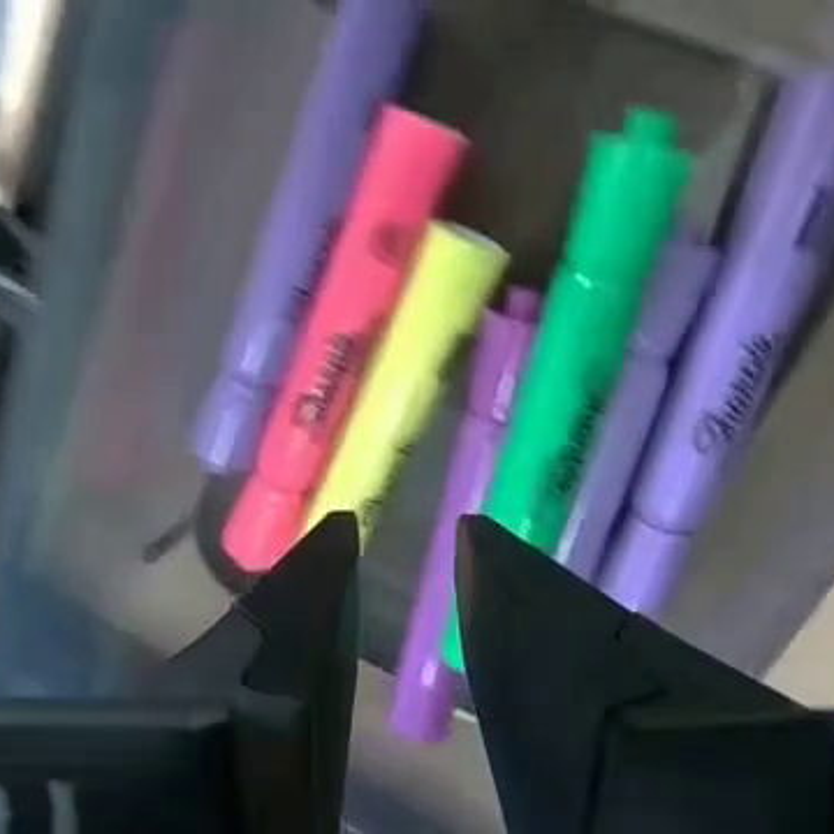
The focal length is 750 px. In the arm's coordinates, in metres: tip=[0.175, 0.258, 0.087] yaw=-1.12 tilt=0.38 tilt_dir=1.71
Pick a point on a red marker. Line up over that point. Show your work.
Red marker: pixel (415, 154)
Going straight down, the gripper lands at: (490, 462)
Gap right in the picture ≈ -0.018 m
Gap up in the picture ≈ 0.062 m
Picture right, in the arm's axes = (cos(yaw), sin(yaw)) = (cos(-1.12), sin(-1.12)) = (0.436, -0.900)
Picture up, in the arm's axes = (-sin(yaw), cos(yaw)) = (0.900, 0.436)
Move = gap right × picture right + gap up × picture up = -0.018 × (0.436, -0.900) + 0.062 × (0.900, 0.436) = (0.048, 0.043) m
Goal = tip + move = (0.175, 0.258) + (0.048, 0.043) = (0.223, 0.301) m
Length of the move = √(0.048² + 0.043²) = 0.064 m
Lined up to begin with (within 0.02 m)? 0.064 ≥ 0.02, so no
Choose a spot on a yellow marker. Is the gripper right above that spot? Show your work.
Yellow marker: pixel (462, 258)
Going straight down, the gripper lands at: (490, 462)
Gap right in the picture ≈ -0.009 m
Gap up in the picture ≈ 0.042 m
Picture right, in the arm's axes = (cos(yaw), sin(yaw)) = (cos(-1.12), sin(-1.12)) = (0.436, -0.900)
Picture up, in the arm's axes = (-sin(yaw), cos(yaw)) = (0.900, 0.436)
Move = gap right × picture right + gap up × picture up = -0.009 × (0.436, -0.900) + 0.042 × (0.900, 0.436) = (0.034, 0.026) m
Goal = tip + move = (0.175, 0.258) + (0.034, 0.026) = (0.209, 0.284) m
Length of the move = √(0.034² + 0.026²) = 0.043 m
Lined up (within 0.02 m)? 0.043 ≥ 0.02, so no
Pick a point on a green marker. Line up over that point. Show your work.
Green marker: pixel (635, 174)
Going straight down, the gripper lands at: (490, 462)
Gap right in the picture ≈ 0.025 m
Gap up in the picture ≈ 0.057 m
Picture right, in the arm's axes = (cos(yaw), sin(yaw)) = (cos(-1.12), sin(-1.12)) = (0.436, -0.900)
Picture up, in the arm's axes = (-sin(yaw), cos(yaw)) = (0.900, 0.436)
Move = gap right × picture right + gap up × picture up = 0.025 × (0.436, -0.900) + 0.057 × (0.900, 0.436) = (0.062, 0.002) m
Goal = tip + move = (0.175, 0.258) + (0.062, 0.002) = (0.237, 0.260) m
Length of the move = √(0.062² + 0.002²) = 0.062 m
Lined up to begin with (within 0.02 m)? 0.062 ≥ 0.02, so no
